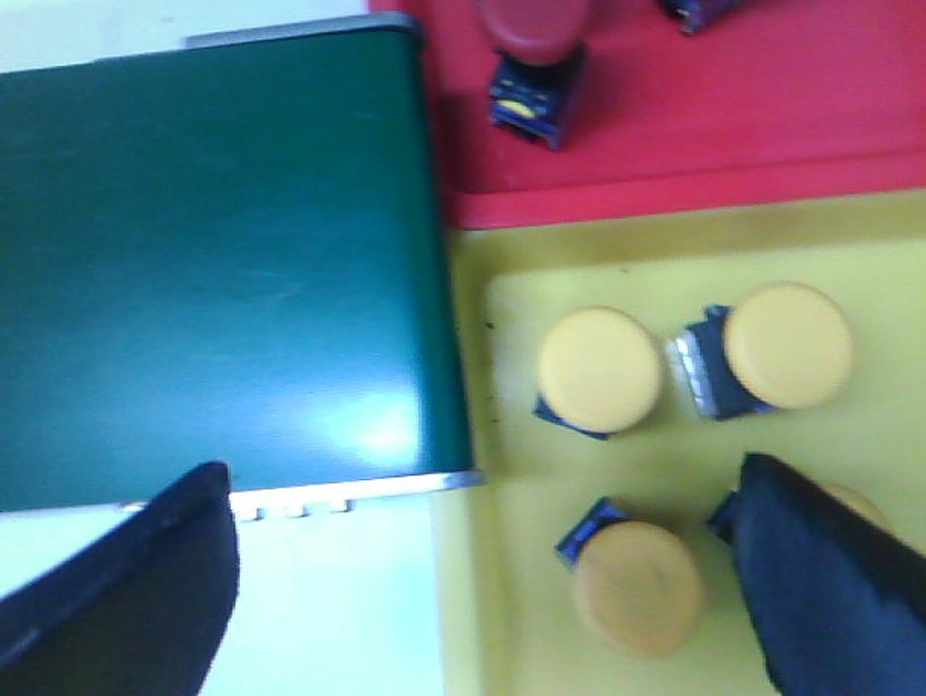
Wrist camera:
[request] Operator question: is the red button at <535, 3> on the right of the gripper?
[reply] yes
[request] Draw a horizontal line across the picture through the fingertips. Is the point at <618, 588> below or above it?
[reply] below
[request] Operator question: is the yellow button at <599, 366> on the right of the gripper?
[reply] yes
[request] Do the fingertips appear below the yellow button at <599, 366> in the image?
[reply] yes
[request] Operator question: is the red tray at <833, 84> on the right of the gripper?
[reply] yes
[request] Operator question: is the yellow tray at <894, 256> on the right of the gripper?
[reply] yes
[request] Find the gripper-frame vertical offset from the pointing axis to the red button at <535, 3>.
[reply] up 0.078 m
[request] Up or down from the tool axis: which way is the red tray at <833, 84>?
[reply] up
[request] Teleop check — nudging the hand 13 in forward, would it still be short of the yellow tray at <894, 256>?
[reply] no
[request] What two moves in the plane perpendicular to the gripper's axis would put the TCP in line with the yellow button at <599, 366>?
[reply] right 0.031 m, then down 0.025 m
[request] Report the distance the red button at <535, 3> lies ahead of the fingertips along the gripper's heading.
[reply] 0.172 m
